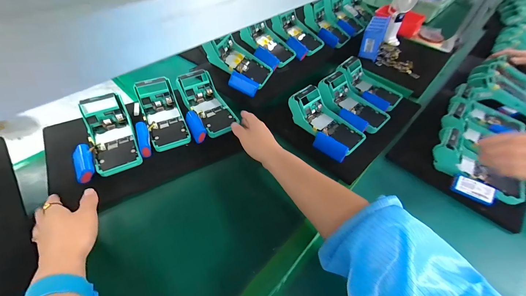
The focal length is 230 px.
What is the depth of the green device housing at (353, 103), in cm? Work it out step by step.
Endpoints: (322, 79), (379, 130)
Real size: about 17.6 cm
Size in pixels = sqrt((379 - 322)^2 + (130 - 79)^2) = 76 px
Distance = focal length * real size / size in pixels = 230 * 17.6 / 76 = 53.3 cm
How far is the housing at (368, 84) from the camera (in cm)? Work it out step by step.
Endpoints: (341, 62), (395, 107)
Real size: about 17.8 cm
Size in pixels = sqrt((395 - 341)^2 + (107 - 62)^2) = 70 px
Distance = focal length * real size / size in pixels = 230 * 17.8 / 70 = 58.5 cm
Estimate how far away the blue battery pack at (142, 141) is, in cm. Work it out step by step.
Endpoints: (140, 121), (146, 157)
Real size: about 7.2 cm
Size in pixels = sqrt((146 - 140)^2 + (157 - 121)^2) = 36 px
Distance = focal length * real size / size in pixels = 230 * 7.2 / 36 = 46.0 cm
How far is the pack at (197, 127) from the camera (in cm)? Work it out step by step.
Endpoints: (188, 111), (203, 141)
Real size: about 7.1 cm
Size in pixels = sqrt((203 - 188)^2 + (141 - 111)^2) = 34 px
Distance = focal length * real size / size in pixels = 230 * 7.1 / 34 = 48.0 cm
